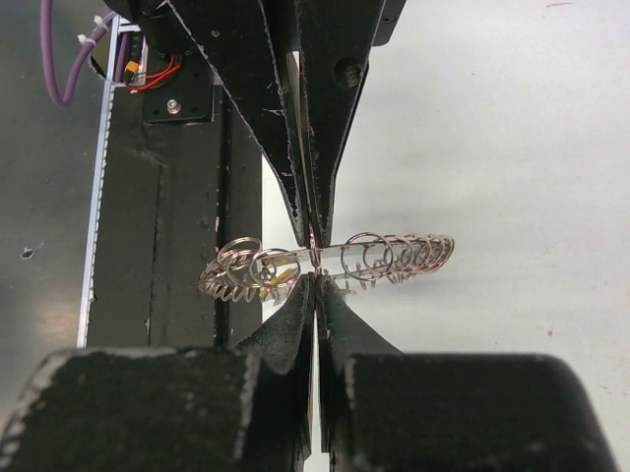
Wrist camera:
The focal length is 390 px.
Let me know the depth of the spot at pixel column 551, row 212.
About 35.0 cm from the camera.
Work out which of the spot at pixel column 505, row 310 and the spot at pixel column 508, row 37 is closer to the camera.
The closer one is the spot at pixel column 505, row 310.
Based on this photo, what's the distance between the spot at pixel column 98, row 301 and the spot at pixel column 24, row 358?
Close to 8.4 cm.
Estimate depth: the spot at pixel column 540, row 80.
I'd say 38.0 cm.
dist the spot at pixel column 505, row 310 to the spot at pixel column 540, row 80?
Straight line: 23.3 cm.
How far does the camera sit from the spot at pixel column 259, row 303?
It's 35.5 cm away.
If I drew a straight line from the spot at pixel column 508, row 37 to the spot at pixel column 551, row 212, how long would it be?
I get 19.0 cm.
